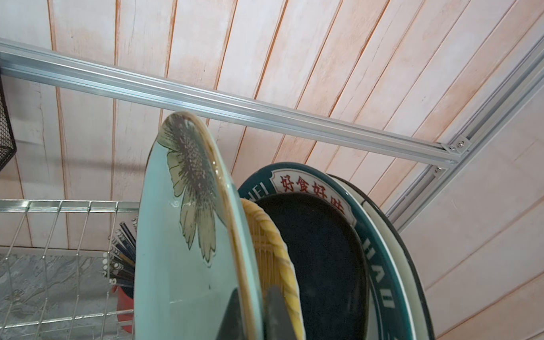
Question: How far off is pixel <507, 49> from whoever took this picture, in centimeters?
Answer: approx. 45.2 cm

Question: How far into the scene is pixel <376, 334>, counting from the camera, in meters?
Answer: approx. 0.156 m

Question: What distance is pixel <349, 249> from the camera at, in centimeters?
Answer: approx. 17.5 cm

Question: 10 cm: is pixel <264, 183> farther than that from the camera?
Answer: yes

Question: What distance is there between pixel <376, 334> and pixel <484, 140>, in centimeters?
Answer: approx. 52.3 cm

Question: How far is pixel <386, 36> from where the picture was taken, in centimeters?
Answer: approx. 40.5 cm

